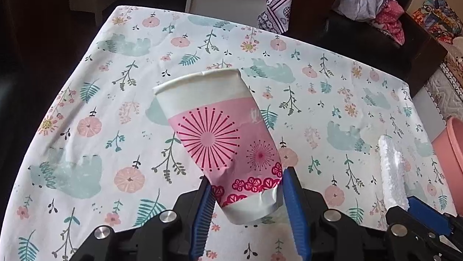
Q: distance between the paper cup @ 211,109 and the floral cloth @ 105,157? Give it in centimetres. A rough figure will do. My estimate is 10 centimetres.
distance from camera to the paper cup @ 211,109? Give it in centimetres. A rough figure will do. About 12 centimetres from the camera.
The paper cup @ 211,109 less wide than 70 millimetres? yes
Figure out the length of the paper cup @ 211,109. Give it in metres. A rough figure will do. Looks like 0.08 metres.
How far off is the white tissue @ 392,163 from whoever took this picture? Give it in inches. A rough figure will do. Roughly 8 inches from the viewpoint.
